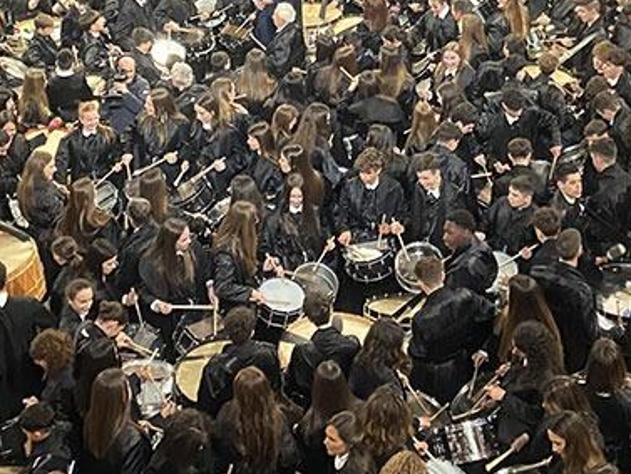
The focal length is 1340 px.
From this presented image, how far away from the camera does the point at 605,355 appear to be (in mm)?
7216

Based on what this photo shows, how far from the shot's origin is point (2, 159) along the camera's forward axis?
1065cm

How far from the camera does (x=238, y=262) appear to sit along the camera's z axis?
9.17 metres

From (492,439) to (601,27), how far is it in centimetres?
634

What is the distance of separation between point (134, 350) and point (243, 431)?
1.37 metres

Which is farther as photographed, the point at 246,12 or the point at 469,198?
the point at 246,12

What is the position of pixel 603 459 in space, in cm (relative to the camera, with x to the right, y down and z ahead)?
(141, 108, 664)

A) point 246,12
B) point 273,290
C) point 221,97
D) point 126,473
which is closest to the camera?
point 126,473

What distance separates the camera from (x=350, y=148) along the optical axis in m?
11.7

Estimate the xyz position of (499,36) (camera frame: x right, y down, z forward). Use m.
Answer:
(1.76, -1.92, 12.65)

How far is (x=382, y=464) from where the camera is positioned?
6844mm

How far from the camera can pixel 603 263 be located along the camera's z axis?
9.42 m

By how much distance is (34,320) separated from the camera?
8274 millimetres

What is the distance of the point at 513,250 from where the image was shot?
937 cm

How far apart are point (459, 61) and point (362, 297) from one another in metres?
2.97

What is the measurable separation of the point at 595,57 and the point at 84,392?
5622 millimetres

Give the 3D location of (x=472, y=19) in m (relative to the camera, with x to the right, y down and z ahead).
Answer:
(1.45, -2.01, 12.22)

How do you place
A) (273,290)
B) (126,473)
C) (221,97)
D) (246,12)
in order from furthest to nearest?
(246,12)
(221,97)
(273,290)
(126,473)

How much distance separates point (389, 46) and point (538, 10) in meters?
2.71

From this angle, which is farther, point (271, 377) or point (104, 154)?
point (104, 154)

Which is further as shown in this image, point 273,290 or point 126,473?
point 273,290

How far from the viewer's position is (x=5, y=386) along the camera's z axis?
27.3 ft

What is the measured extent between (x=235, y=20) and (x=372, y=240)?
18.6ft
